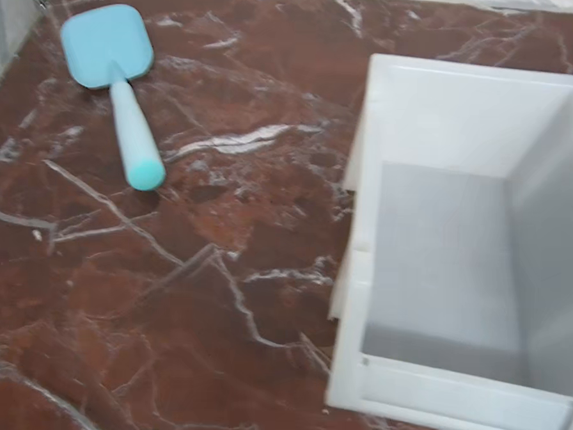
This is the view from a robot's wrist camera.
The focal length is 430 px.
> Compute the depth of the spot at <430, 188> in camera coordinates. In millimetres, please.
312
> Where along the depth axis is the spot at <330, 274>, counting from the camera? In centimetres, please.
28
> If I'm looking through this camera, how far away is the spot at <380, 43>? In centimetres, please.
40
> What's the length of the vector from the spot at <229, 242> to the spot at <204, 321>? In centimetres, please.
5
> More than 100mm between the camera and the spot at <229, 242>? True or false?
True.
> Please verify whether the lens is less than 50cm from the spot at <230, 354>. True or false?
True.
